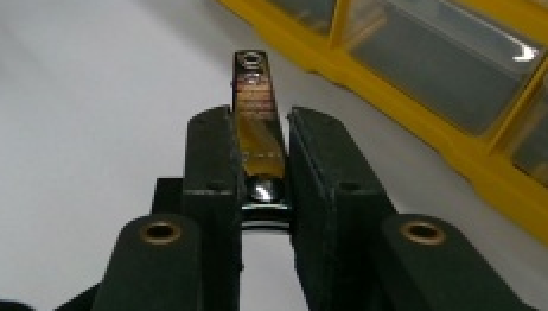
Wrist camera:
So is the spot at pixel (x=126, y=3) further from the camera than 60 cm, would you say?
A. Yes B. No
B
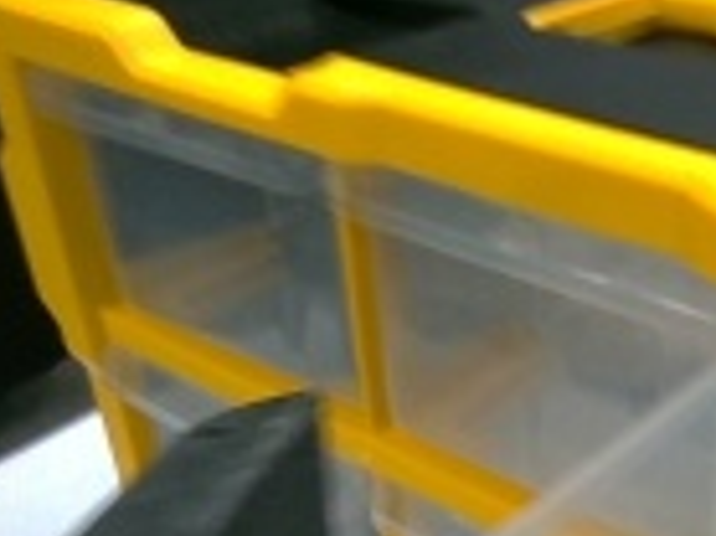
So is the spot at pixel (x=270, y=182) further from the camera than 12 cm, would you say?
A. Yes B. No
A
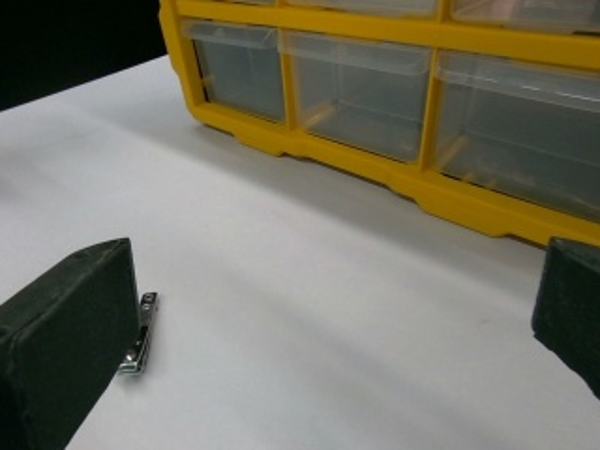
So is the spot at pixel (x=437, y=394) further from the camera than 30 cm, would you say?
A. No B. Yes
A
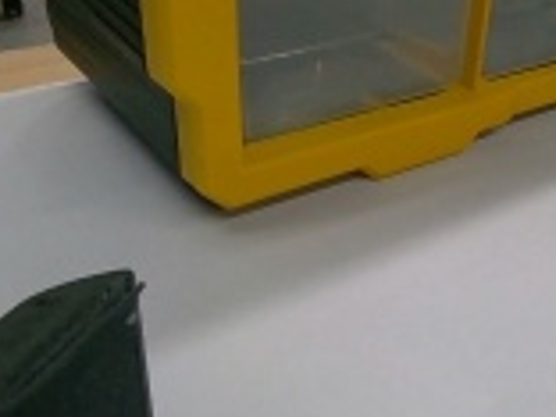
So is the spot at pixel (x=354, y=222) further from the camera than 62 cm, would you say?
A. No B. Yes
A
